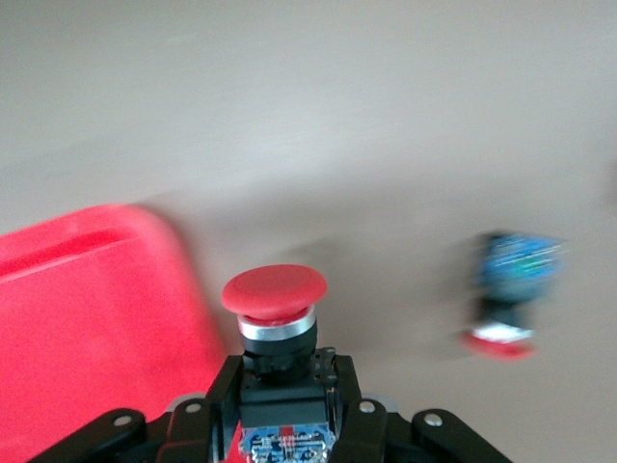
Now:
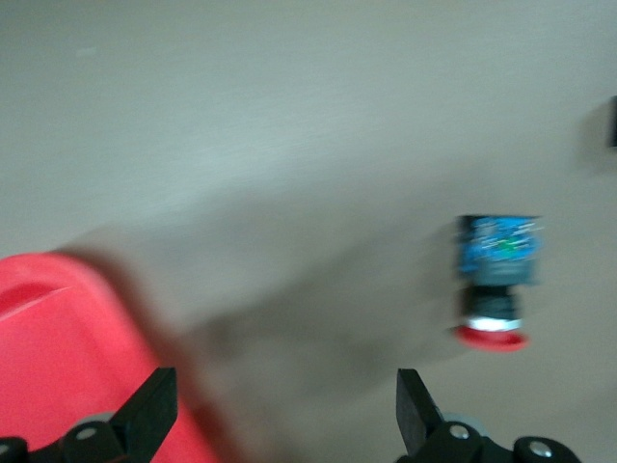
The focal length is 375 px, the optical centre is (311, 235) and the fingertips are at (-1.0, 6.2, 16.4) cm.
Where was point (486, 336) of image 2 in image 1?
[486, 344]
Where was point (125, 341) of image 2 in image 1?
[168, 297]
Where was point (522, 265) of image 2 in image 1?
[529, 286]
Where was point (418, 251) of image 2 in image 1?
[439, 258]
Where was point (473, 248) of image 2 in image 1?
[488, 264]
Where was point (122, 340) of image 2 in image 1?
[166, 295]
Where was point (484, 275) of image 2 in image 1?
[493, 290]
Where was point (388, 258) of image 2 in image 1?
[410, 261]
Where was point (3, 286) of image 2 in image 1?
[80, 232]
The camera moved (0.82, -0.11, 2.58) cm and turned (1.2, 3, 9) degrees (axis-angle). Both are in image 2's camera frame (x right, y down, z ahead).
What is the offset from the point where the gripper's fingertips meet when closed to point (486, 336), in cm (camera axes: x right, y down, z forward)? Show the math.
In image 1: (486, 344)
Lens distortion: small
Without the rotation = (486, 344) rotated by (-1.2, -3, -9) degrees = (479, 323)
Shift in y = 323 - 336 = -13 px
Pixels from centre = 323 - 235 = 88 px
Depth = (focal length * move down - pixels from centre * move ahead) / shift = (375 * (-0.11) - 88 * 2.58) / (-13) = (-41.25 - 227.04) / (-13) = -268.29 / (-13) = 20.6 cm
Right of the camera = (x - centre x) * depth / focal length = (486 - 311) * 20.6 / 375 = 9.6 cm
Down from the camera = (y - centre y) * depth / focal length = (336 - 235) * 20.6 / 375 = 5.5 cm
Offset = (right, down, depth) - fingertips = (9.6, 5.5, 20.6) - (-1.0, 6.2, 16.4) = (10.6, -0.7, 4.2) cm
Would closing now pinch that exact spot? no
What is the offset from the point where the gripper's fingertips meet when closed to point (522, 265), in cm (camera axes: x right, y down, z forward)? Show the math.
In image 1: (529, 286)
Lens distortion: small, but there's too little parallax to triangulate reliably
Depth by eye: about 20.8 cm
Right of the camera = (x - centre x) * depth / focal length = (522 - 311) * 20.8 / 375 = 11.7 cm
Down from the camera = (y - centre y) * depth / focal length = (265 - 235) * 20.8 / 375 = 1.7 cm
Offset = (right, down, depth) - fingertips = (11.7, 1.7, 20.8) - (-1.0, 6.2, 16.4) = (12.7, -4.5, 4.4) cm
Would closing now pinch that exact spot? no
